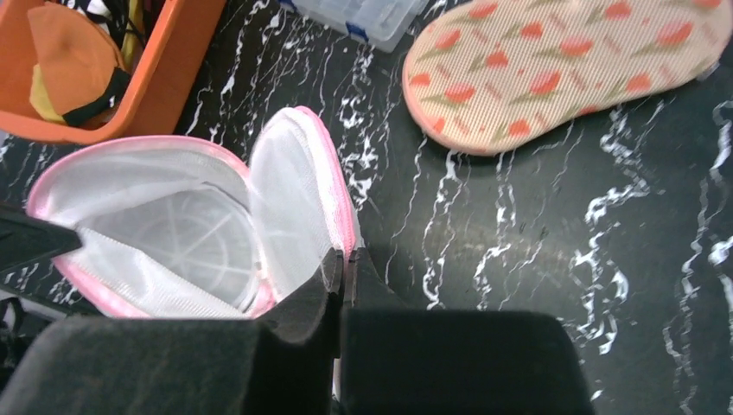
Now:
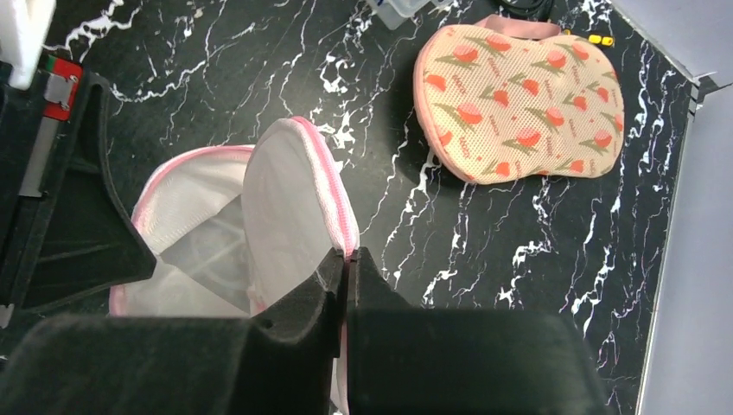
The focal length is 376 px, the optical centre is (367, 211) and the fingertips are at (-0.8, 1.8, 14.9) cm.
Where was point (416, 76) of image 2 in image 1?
[403, 84]
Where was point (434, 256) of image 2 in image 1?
[478, 235]
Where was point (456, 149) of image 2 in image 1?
[454, 129]
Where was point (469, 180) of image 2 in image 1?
[484, 153]
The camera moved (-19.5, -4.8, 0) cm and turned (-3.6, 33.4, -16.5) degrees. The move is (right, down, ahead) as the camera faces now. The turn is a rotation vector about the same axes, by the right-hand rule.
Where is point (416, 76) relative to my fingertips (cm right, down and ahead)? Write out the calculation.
Same point in image 1: (403, 84)
Lens distortion: small
With the camera's turn undone = (403, 84) rotated by (3.6, -33.4, 16.5) degrees = (215, 26)
Shift in x = 215 - 416 = -201 px
Pixels from centre = 215 - 367 = -152 px
Depth = (focal length * move right - pixels from centre * move ahead) / shift = (376 * (-19.5) - (-152) * 0) / (-201) = (-7332 - 0) / (-201) = -7332 / (-201) = 36.5 cm
Right of the camera = (x - centre x) * depth / focal length = (416 - 367) * 36.5 / 376 = 4.8 cm
Down from the camera = (y - centre y) * depth / focal length = (76 - 211) * 36.5 / 376 = -13.1 cm
Offset = (right, down, depth) - fingertips = (4.8, -13.1, 36.5) - (-0.8, 1.8, 14.9) = (5.6, -14.9, 21.6) cm
Between the fingers? no
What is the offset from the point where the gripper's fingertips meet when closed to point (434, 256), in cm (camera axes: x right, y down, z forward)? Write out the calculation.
Same point in image 1: (478, 235)
Lens distortion: small
With the camera's turn undone = (478, 235) rotated by (3.6, -33.4, 16.5) degrees = (247, 209)
Shift in x = 247 - 434 = -187 px
Pixels from centre = 247 - 367 = -120 px
Depth = (focal length * move right - pixels from centre * move ahead) / shift = (376 * (-19.5) - (-120) * 0) / (-187) = (-7332 - 0) / (-187) = -7332 / (-187) = 39.2 cm
Right of the camera = (x - centre x) * depth / focal length = (434 - 367) * 39.2 / 376 = 7.0 cm
Down from the camera = (y - centre y) * depth / focal length = (256 - 211) * 39.2 / 376 = 4.7 cm
Offset = (right, down, depth) - fingertips = (7.0, 4.7, 39.2) - (-0.8, 1.8, 14.9) = (7.8, 2.9, 24.3) cm
Between the fingers? no
